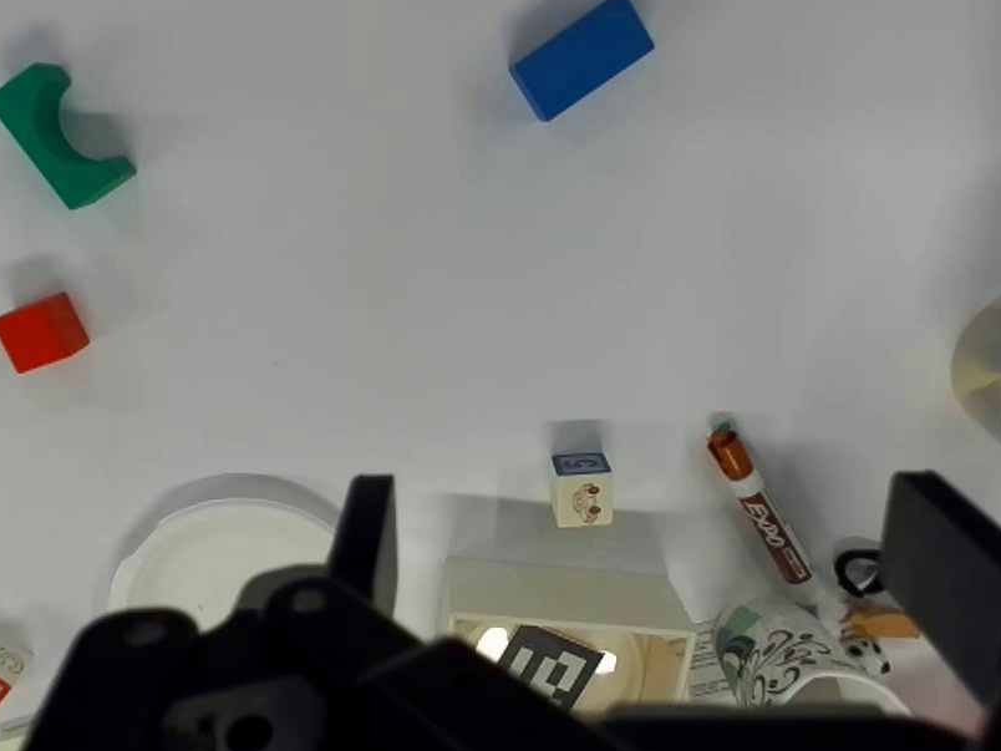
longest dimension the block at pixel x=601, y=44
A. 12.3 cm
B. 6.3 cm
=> B
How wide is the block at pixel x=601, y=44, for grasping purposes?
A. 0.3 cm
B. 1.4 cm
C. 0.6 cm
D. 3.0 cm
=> D
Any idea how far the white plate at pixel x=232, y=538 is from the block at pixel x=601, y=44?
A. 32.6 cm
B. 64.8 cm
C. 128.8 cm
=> A
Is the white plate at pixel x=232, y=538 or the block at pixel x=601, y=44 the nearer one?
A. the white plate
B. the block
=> B
